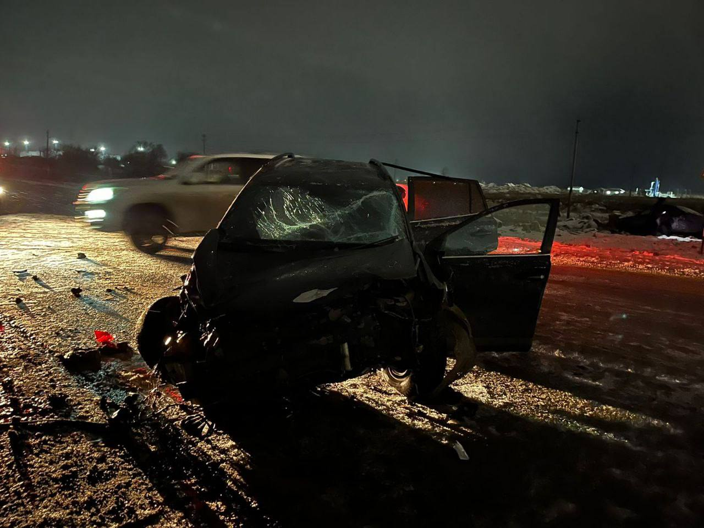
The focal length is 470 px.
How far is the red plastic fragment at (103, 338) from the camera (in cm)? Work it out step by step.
Edges: (94, 337), (114, 337)
Real span ≈ 19.7 cm
Span in the image = 114 - 94 = 20 px
Distance from the camera = focal length · real span / span in the image = 470 · 19.7 / 20 = 462.9 cm
